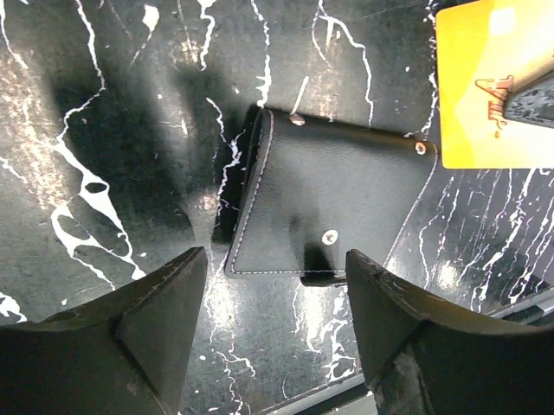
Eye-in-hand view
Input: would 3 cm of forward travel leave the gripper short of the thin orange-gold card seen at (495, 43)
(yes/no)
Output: Yes
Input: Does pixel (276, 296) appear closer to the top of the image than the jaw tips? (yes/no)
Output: No.
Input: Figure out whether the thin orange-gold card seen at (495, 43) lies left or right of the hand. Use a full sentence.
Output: The side of the gripper that the thin orange-gold card seen at (495, 43) is on is the right.
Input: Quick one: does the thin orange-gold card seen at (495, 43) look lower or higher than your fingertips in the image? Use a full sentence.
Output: In the image, the thin orange-gold card seen at (495, 43) appears higher than the fingertips.
